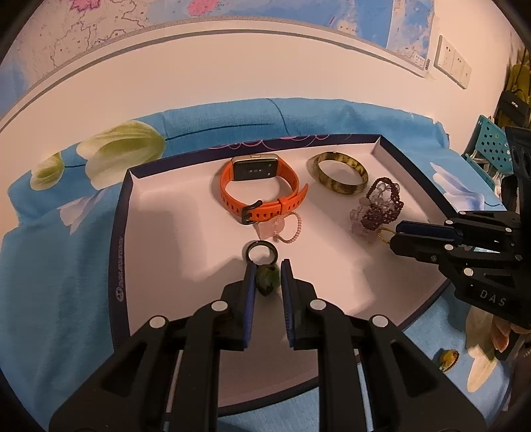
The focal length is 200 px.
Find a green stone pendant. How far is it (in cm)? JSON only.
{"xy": [268, 275], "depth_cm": 12.5}
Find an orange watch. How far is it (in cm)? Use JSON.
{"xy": [253, 167], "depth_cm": 17.8}
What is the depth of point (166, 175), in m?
0.168
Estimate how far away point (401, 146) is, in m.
0.305
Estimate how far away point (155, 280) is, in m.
0.119
